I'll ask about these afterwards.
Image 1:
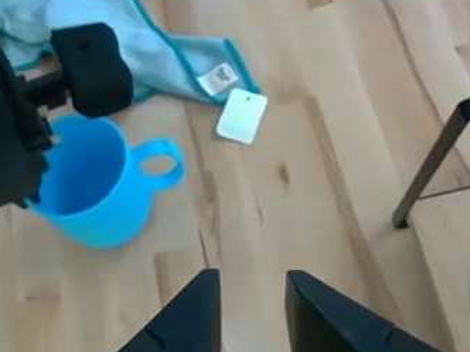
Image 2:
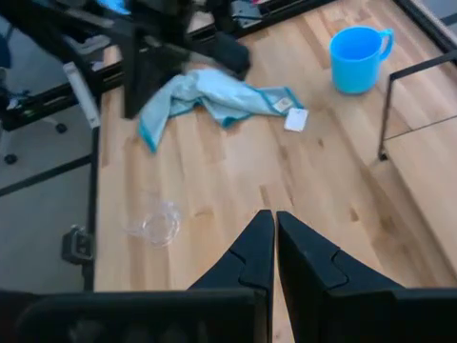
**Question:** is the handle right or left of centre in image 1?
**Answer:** left

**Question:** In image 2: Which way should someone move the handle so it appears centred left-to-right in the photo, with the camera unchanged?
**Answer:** left

